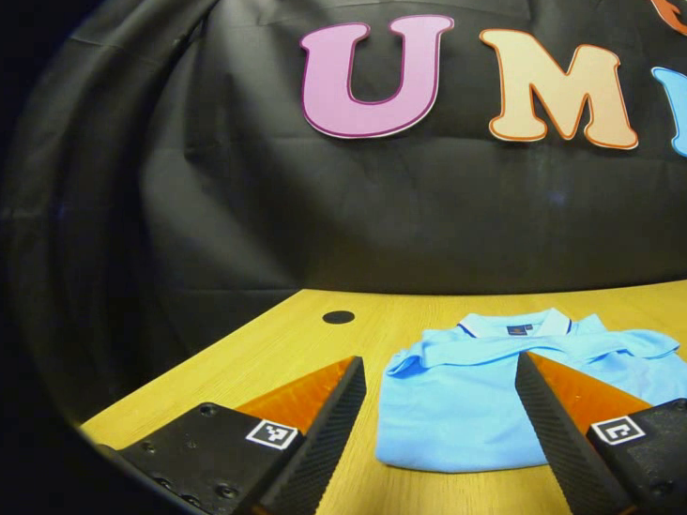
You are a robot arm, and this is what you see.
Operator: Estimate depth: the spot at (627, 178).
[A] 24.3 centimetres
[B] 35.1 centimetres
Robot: [B]
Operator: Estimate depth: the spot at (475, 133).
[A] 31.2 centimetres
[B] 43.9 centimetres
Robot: [B]
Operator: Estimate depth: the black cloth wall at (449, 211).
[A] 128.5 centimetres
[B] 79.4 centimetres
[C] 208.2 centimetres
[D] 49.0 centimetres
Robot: [D]
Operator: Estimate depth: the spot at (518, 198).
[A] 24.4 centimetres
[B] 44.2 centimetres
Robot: [B]
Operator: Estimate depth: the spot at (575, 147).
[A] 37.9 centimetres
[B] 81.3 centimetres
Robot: [A]
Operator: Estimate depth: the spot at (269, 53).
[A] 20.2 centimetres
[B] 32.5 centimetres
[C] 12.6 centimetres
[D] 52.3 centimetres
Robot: [D]
